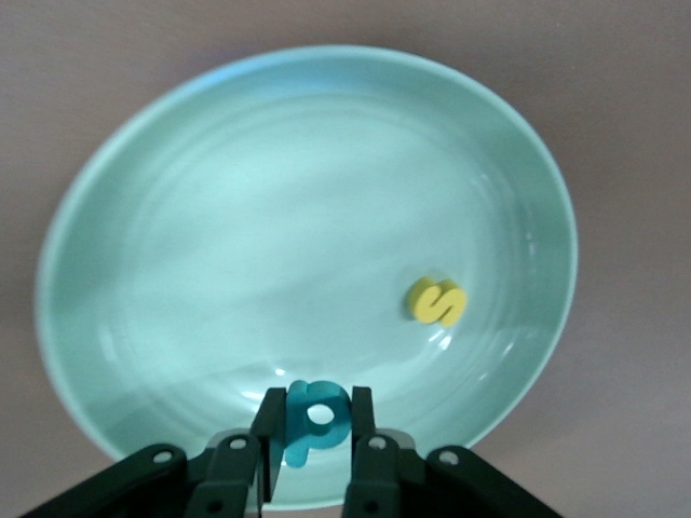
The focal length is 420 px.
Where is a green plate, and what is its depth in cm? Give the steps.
Position in the image: (193, 270)
Endpoints: (41, 253), (576, 250)
Span in the image = √((576 − 41)² + (253 − 250)²) = 535 px
Actual span ≈ 18.4 cm
Depth = focal length × actual span / span in the image = 420 × 18.4 / 535 = 14.4 cm
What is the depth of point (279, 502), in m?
0.196
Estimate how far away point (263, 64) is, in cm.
11.2
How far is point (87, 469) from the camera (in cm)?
19.3
